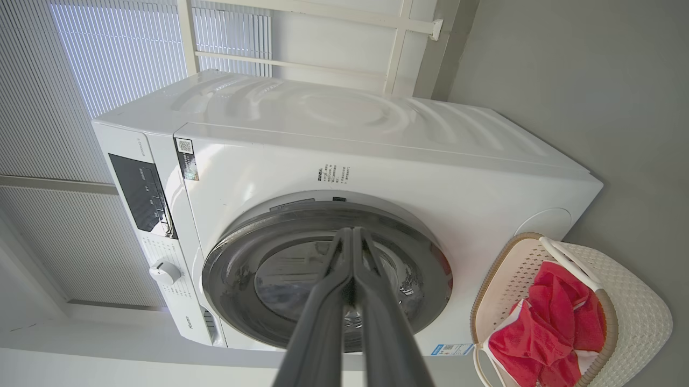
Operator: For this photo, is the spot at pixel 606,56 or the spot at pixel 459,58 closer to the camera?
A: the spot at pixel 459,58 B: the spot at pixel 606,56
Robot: B
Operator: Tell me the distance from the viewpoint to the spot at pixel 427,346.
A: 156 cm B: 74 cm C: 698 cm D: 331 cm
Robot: B
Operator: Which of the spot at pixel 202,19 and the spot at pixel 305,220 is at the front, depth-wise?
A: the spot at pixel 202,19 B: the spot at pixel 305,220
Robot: B
